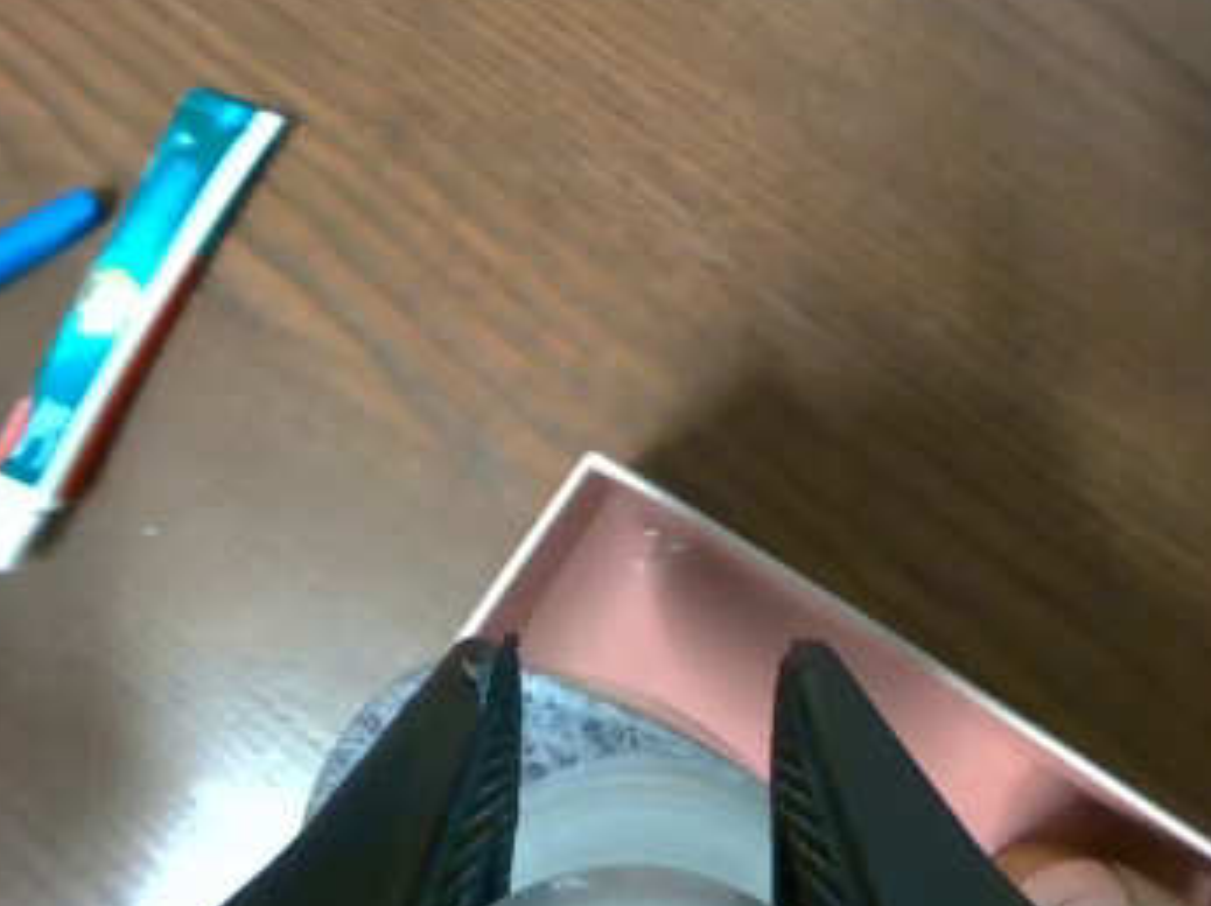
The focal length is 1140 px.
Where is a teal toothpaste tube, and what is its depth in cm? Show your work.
Pixel: (218, 138)
Endpoints: (70, 308), (149, 353)
Apparent size = sqrt((149 - 70)^2 + (353 - 308)^2) = 91 px
Physical size: about 2.4 cm
Depth = focal length * physical size / apparent size = 1140 * 2.4 / 91 = 30.1 cm
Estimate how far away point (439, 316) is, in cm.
32.5
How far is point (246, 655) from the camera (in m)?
0.305
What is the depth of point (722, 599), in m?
0.305
